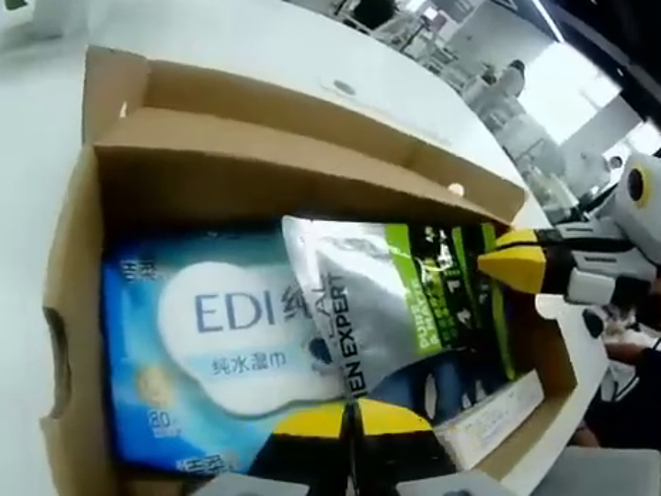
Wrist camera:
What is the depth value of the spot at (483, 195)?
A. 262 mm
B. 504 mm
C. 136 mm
A
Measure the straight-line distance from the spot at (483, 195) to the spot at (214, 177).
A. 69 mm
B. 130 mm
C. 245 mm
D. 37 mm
C
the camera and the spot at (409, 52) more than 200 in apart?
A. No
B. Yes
A
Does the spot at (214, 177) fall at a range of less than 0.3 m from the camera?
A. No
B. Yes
B
